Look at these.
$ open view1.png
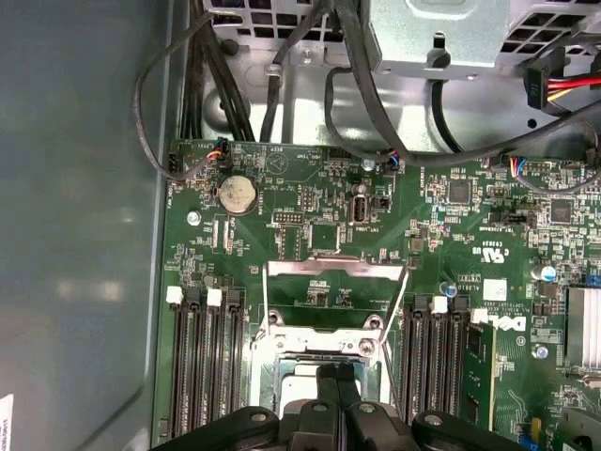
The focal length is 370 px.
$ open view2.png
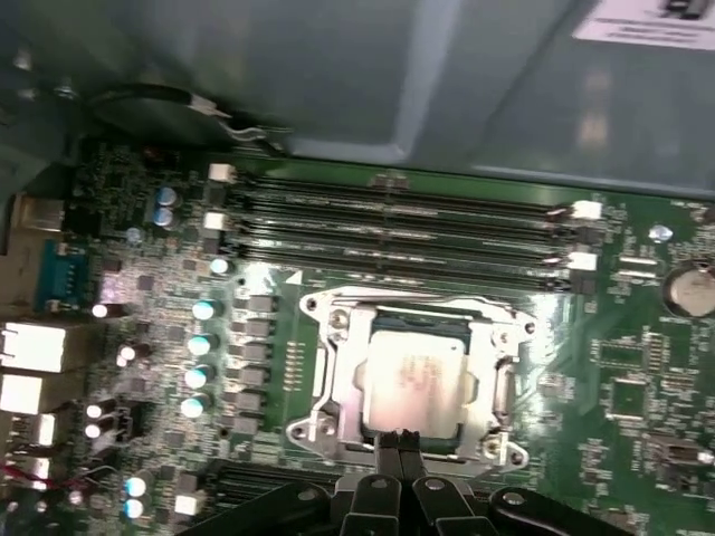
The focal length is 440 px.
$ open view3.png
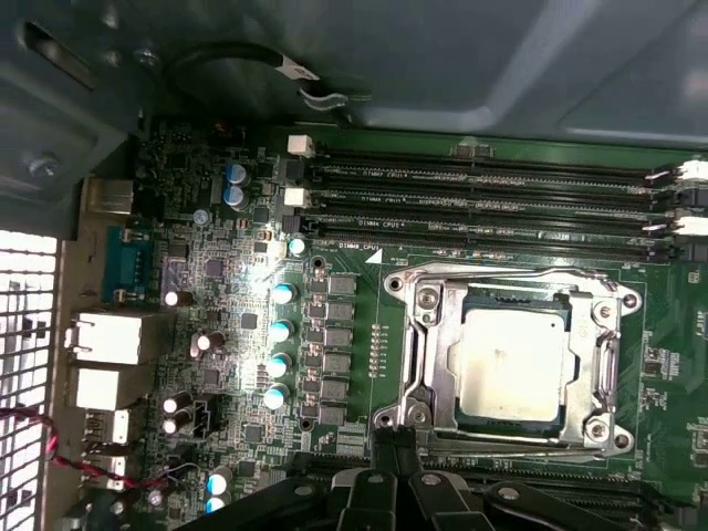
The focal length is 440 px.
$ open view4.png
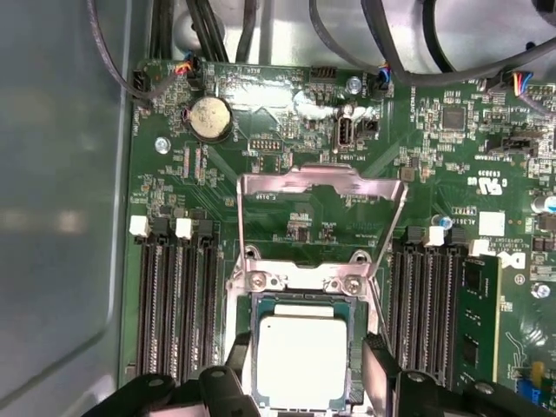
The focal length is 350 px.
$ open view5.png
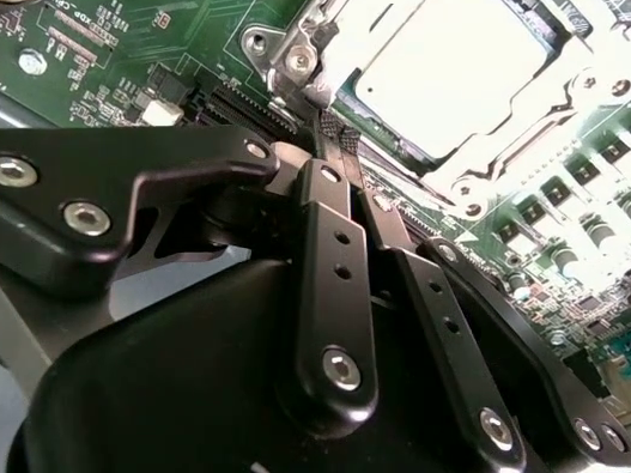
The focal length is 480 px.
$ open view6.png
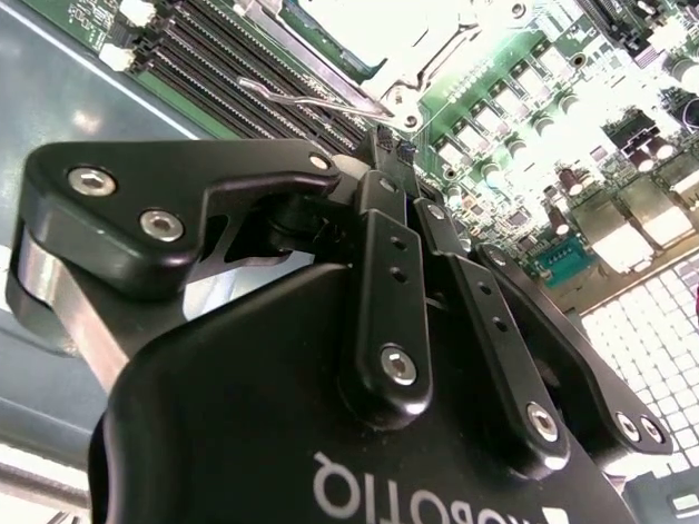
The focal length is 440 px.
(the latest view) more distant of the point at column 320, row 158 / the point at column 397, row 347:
point at column 320, row 158
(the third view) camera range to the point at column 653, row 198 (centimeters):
17.1
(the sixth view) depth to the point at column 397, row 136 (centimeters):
19.1
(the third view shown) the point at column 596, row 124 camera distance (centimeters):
16.3
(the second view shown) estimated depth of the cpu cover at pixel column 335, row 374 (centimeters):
18.6
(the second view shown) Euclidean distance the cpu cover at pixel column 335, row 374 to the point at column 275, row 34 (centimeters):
12.7
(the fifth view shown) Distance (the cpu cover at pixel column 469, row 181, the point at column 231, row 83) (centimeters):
8.3
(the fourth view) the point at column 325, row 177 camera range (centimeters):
17.4
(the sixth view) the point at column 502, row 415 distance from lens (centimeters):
7.6
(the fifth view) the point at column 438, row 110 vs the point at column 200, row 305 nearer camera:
point at column 200, row 305
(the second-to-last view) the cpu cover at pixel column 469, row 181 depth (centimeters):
16.0
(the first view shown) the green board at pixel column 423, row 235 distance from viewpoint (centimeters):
20.5
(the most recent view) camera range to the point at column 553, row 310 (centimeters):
12.1
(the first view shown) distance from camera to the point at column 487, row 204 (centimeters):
20.6
